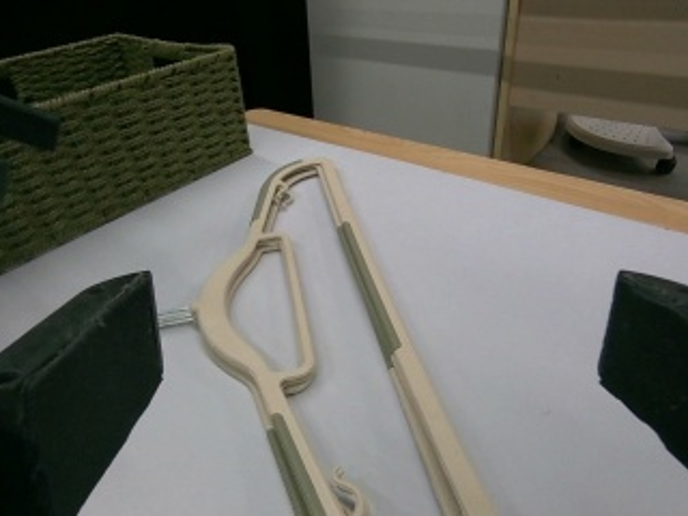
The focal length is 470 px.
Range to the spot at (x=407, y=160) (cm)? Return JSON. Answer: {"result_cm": 55.5}
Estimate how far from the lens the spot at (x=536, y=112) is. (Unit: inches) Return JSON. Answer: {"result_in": 66.7}
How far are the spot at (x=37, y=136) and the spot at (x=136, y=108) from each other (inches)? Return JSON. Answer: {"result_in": 5.9}
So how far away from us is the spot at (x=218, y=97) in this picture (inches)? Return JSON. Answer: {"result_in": 19.5}
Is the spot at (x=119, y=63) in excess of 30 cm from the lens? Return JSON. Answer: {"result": true}
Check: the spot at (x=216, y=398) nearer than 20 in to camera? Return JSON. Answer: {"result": true}
